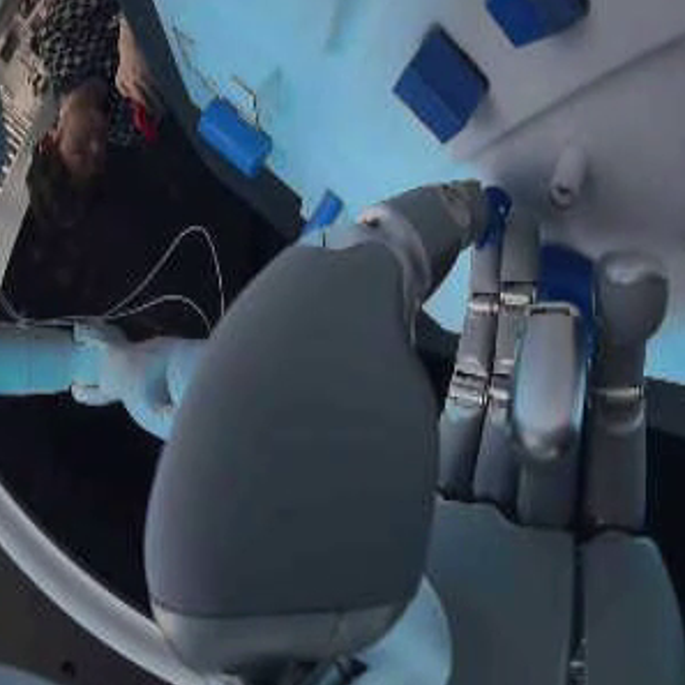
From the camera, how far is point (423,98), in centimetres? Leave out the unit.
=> 7.5
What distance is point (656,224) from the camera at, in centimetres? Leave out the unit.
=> 6.6
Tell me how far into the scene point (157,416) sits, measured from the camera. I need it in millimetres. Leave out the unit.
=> 362
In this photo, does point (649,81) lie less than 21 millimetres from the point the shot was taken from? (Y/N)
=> N
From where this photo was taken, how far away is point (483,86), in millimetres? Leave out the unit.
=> 73
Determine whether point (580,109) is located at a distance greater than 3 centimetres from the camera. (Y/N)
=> Y
